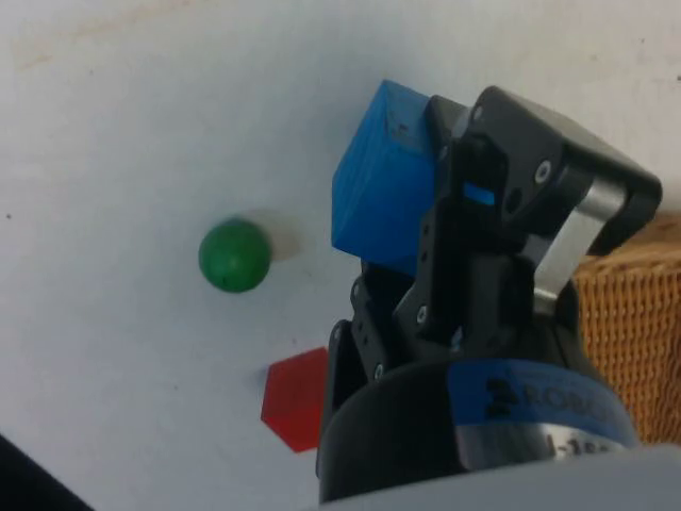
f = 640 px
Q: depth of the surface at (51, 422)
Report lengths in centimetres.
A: 55.5
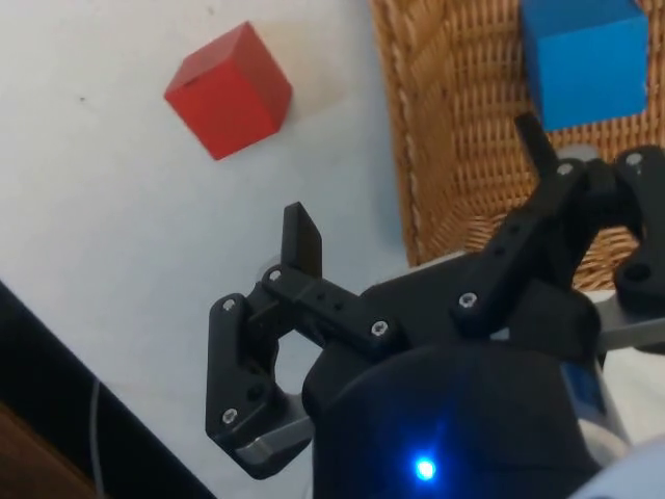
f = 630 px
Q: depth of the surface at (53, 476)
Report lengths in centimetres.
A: 84.3
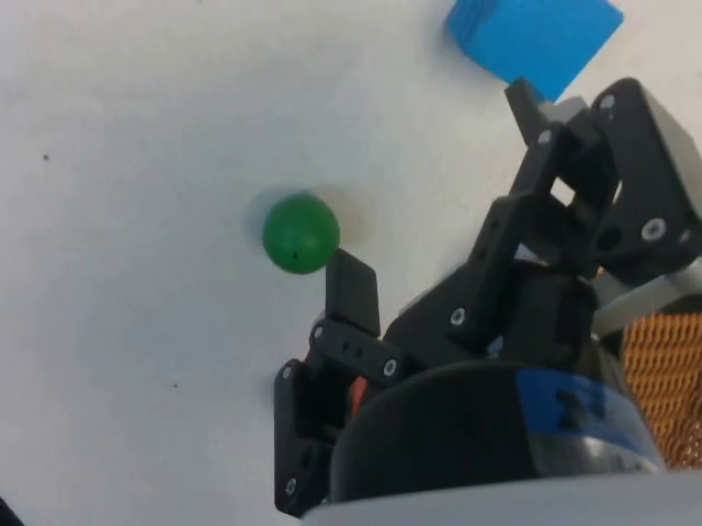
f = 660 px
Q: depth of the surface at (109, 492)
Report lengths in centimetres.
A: 55.1
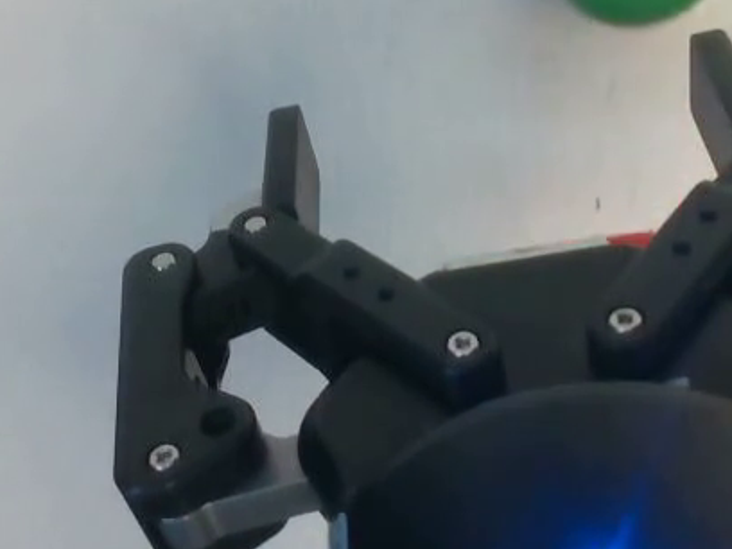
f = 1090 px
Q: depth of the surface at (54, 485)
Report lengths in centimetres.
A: 49.1
